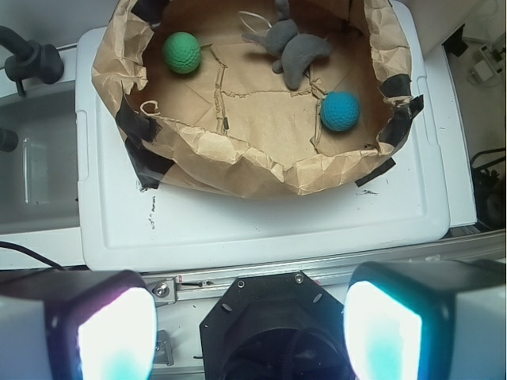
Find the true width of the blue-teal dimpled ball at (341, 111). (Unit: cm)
I'd put it at 4 cm.
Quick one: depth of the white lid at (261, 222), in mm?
Somewhere near 284 mm.
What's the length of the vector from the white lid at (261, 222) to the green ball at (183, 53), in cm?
I'd say 19 cm.
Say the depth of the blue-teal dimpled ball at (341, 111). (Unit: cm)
26 cm from the camera.
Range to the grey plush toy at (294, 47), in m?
Around 0.26 m.
